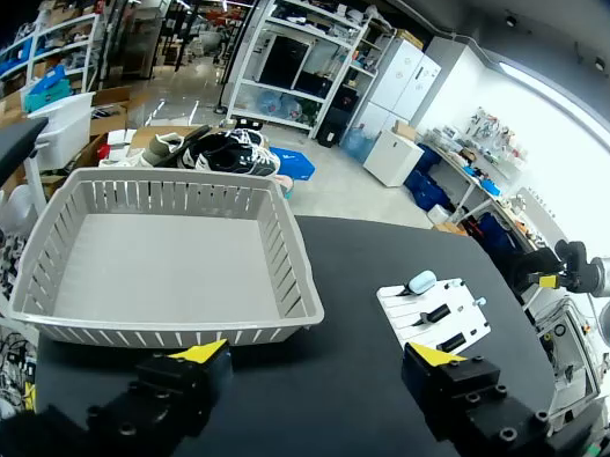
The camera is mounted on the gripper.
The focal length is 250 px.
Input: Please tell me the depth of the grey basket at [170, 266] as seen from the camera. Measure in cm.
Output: 29 cm.
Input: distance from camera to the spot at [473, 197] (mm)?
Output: 2709 mm.
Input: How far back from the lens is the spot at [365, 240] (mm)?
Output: 486 mm.
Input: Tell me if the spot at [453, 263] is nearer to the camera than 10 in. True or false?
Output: False.
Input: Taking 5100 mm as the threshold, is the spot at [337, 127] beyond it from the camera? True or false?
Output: False.
